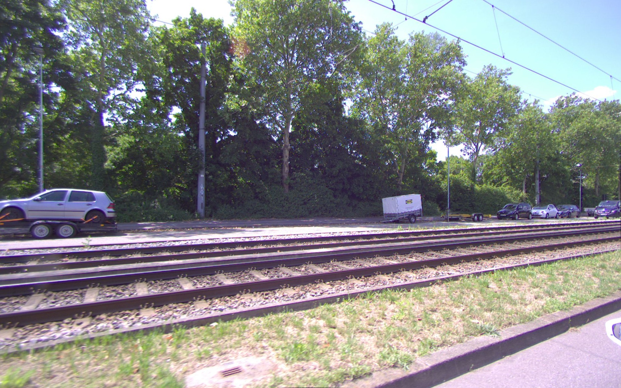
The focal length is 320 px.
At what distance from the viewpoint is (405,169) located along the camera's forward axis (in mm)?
31713

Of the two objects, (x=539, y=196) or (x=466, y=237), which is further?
(x=539, y=196)

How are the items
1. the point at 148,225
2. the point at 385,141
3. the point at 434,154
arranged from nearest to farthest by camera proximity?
the point at 148,225, the point at 385,141, the point at 434,154

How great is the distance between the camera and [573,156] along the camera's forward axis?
46.9 m

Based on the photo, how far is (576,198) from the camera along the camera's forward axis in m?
51.3

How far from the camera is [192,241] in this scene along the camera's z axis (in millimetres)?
8910

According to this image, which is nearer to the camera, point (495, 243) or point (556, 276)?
point (556, 276)

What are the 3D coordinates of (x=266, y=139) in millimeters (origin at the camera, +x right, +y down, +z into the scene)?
(-3233, -3813, 22352)

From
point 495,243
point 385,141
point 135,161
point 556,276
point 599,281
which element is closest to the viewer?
point 599,281

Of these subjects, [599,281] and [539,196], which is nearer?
[599,281]

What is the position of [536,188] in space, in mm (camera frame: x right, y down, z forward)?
(33426, -1157, 47644)

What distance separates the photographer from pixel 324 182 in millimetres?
26400

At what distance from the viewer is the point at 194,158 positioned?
2127 centimetres

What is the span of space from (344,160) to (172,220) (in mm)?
13963

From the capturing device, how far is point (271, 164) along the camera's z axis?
27.1m

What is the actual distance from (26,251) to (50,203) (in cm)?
632

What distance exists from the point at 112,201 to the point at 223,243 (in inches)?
289

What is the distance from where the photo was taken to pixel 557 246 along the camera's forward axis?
32.3 feet

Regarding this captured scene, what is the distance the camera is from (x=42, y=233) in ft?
38.8

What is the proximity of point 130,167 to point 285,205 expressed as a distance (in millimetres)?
11445

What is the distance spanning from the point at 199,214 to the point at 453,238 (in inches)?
640

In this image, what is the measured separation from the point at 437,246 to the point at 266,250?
508 centimetres

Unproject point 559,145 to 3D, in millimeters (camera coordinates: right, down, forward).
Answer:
(36056, -7234, 46558)
